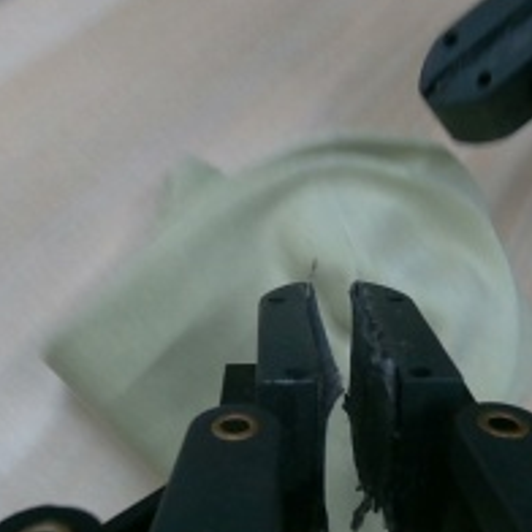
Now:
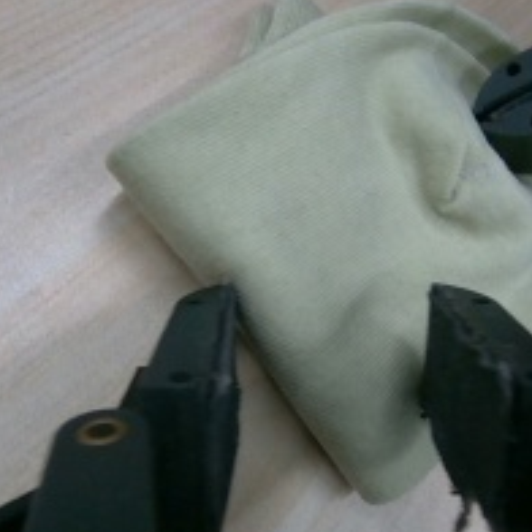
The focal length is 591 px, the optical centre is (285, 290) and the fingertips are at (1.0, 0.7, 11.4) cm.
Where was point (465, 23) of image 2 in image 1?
[352, 140]
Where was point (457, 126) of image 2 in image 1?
[346, 253]
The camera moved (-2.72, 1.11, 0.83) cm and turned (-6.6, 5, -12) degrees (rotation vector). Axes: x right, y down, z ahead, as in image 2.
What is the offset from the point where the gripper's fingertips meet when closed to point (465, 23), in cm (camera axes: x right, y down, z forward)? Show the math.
In image 1: (352, 140)
Lens distortion: small
Without the rotation = (352, 140) rotated by (6.6, -5, 12) degrees = (340, 80)
Disparity in x = 340 - 465 = -125 px
Pixels from centre = 340 - 285 = 55 px
Depth = (focal length * move right - pixels from centre * move ahead) / disparity = (591 * (-2.72) - 55 * 0.83) / (-125) = (-1607.52 - 45.65) / (-125) = -1653.17 / (-125) = 13.2 cm
Right of the camera = (x - centre x) * depth / focal length = (465 - 285) * 13.2 / 591 = 4.0 cm
Down from the camera = (y - centre y) * depth / focal length = (23 - 290) * 13.2 / 591 = -6.0 cm
Offset = (right, down, depth) - fingertips = (4.0, -6.0, 13.2) - (1.0, 0.7, 11.4) = (3.0, -6.7, 1.8) cm
Would closing now pinch that exact spot? no
